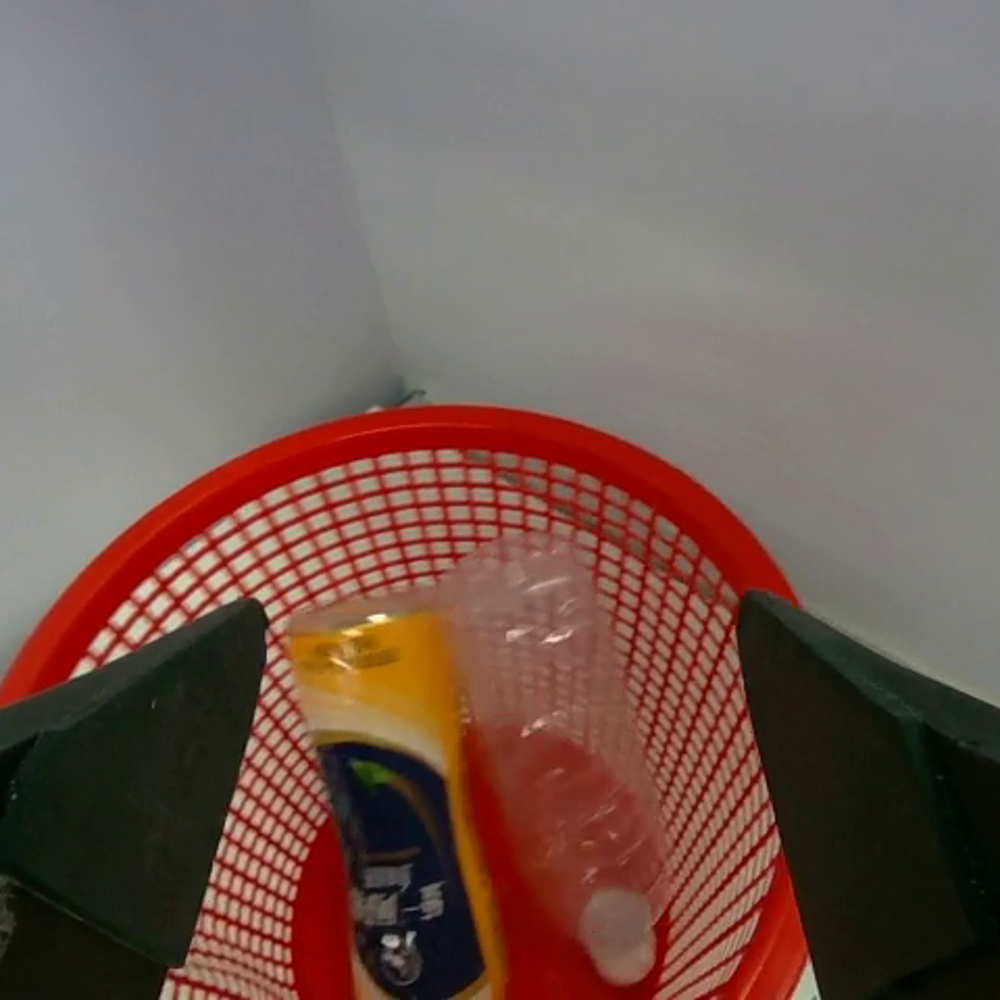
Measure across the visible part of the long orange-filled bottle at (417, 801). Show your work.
Actual size ~ 5.1 cm
Endpoints: (334, 816), (463, 793)
Size in pixels = sqrt((463 - 334)**2 + (816 - 793)**2) = 131 px
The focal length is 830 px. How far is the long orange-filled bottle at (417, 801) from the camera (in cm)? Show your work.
Distance from the camera = focal length * actual size / size in pixels = 830 * 5.1 / 131 = 32.3 cm
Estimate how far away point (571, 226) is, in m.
0.46
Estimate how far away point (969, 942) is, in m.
0.07
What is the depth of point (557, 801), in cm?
32.2
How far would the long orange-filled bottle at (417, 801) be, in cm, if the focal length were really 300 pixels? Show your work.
Distance from the camera = focal length * actual size / size in pixels = 300 * 5.1 / 131 = 11.7 cm
